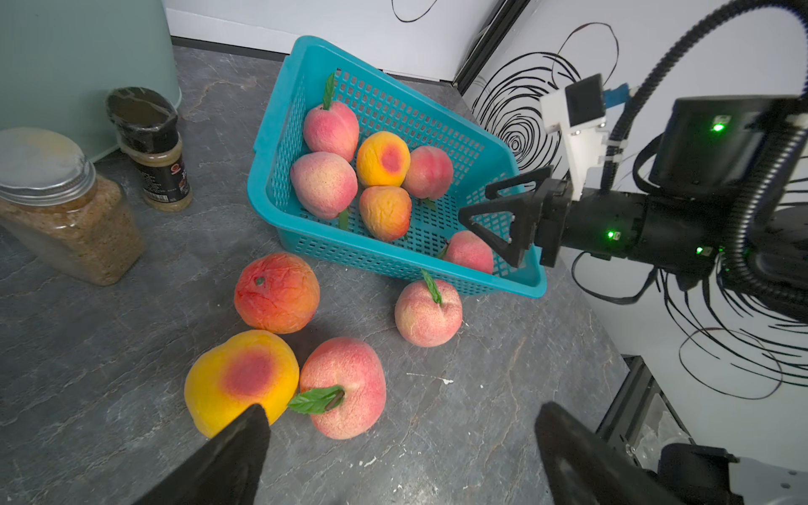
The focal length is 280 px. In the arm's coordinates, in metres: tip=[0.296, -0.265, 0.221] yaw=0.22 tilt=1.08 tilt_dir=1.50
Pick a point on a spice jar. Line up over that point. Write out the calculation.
Spice jar: pixel (141, 112)
Where the gripper would land: (288, 428)
Error right in the picture ≈ -0.157 m
Error up in the picture ≈ 0.185 m
Picture right, in the arm's axes = (cos(yaw), sin(yaw)) = (cos(0.22), sin(0.22)) = (0.976, 0.218)
Picture up, in the arm's axes = (-sin(yaw), cos(yaw)) = (-0.218, 0.976)
Move = error right × picture right + error up × picture up = -0.157 × (0.976, 0.218) + 0.185 × (-0.218, 0.976) = (-0.194, 0.146) m
New position = tip + move = (0.296, -0.265) + (-0.194, 0.146) = (0.102, -0.119) m
Distance to move = √((-0.194)² + 0.146²) = 0.243 m
Lined up before moving (within 0.02 m)? 0.243 ≥ 0.02, so no
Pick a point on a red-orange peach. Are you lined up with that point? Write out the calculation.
Red-orange peach: pixel (343, 363)
Where the gripper would land: (288, 428)
Error right in the picture ≈ 0.024 m
Error up in the picture ≈ 0.044 m
Picture right, in the arm's axes = (cos(yaw), sin(yaw)) = (cos(0.22), sin(0.22)) = (0.976, 0.218)
Picture up, in the arm's axes = (-sin(yaw), cos(yaw)) = (-0.218, 0.976)
Move = error right × picture right + error up × picture up = 0.024 × (0.976, 0.218) + 0.044 × (-0.218, 0.976) = (0.014, 0.048) m
New position = tip + move = (0.296, -0.265) + (0.014, 0.048) = (0.310, -0.217) m
Distance to move = √(0.014² + 0.048²) = 0.050 m
Lined up (within 0.02 m)? 0.050 ≥ 0.02, so no
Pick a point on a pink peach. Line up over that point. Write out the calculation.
Pink peach: pixel (324, 176)
Where the gripper would land: (288, 428)
Error right in the picture ≈ -0.018 m (measured in the arm's xy plane; from this camera angle, the point appears right of the landing spot)
Error up in the picture ≈ 0.220 m
Picture right, in the arm's axes = (cos(yaw), sin(yaw)) = (cos(0.22), sin(0.22)) = (0.976, 0.218)
Picture up, in the arm's axes = (-sin(yaw), cos(yaw)) = (-0.218, 0.976)
Move = error right × picture right + error up × picture up = -0.018 × (0.976, 0.218) + 0.220 × (-0.218, 0.976) = (-0.066, 0.211) m
New position = tip + move = (0.296, -0.265) + (-0.066, 0.211) = (0.230, -0.054) m
Distance to move = √((-0.066)² + 0.211²) = 0.221 m
Lined up before moving (within 0.02 m)? 0.221 ≥ 0.02, so no
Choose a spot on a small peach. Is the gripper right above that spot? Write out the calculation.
Small peach: pixel (385, 204)
Where the gripper would land: (288, 428)
Error right in the picture ≈ 0.059 m
Error up in the picture ≈ 0.221 m
Picture right, in the arm's axes = (cos(yaw), sin(yaw)) = (cos(0.22), sin(0.22)) = (0.976, 0.218)
Picture up, in the arm's axes = (-sin(yaw), cos(yaw)) = (-0.218, 0.976)
Move = error right × picture right + error up × picture up = 0.059 × (0.976, 0.218) + 0.221 × (-0.218, 0.976) = (0.009, 0.229) m
New position = tip + move = (0.296, -0.265) + (0.009, 0.229) = (0.305, -0.036) m
Distance to move = √(0.009² + 0.229²) = 0.229 m
Lined up (within 0.02 m)? 0.229 ≥ 0.02, so no
